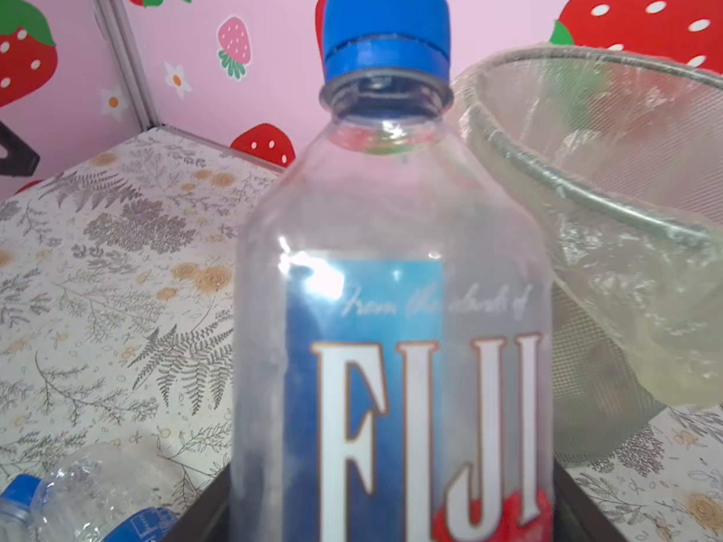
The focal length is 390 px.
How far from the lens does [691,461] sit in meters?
0.374

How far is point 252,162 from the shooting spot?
0.724 metres

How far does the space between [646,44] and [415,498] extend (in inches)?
19.98

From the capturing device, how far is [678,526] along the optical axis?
0.337 metres

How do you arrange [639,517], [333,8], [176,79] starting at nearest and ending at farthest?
1. [333,8]
2. [639,517]
3. [176,79]

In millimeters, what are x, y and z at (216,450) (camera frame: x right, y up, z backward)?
(-132, -154, -385)

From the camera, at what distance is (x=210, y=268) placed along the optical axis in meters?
0.543

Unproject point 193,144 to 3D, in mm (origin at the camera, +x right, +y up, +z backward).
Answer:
(-315, 226, -764)

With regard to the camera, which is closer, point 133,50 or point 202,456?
point 202,456

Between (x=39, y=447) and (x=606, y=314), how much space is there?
47.5cm

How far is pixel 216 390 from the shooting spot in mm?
426

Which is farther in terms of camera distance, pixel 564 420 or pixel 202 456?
pixel 202 456

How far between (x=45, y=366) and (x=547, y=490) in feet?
1.713

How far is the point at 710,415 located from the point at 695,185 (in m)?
0.243

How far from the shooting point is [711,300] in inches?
6.85

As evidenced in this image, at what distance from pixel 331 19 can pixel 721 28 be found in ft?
1.567

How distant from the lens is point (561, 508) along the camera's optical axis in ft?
0.244

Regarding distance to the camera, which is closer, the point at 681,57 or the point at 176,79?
the point at 681,57

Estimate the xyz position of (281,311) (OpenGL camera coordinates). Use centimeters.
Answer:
(-1.3, -0.6, -6.5)

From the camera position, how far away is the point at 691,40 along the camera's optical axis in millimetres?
363

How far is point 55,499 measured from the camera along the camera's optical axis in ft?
1.009

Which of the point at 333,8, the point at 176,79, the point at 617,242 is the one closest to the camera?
the point at 333,8

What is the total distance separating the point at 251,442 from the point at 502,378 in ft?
0.142
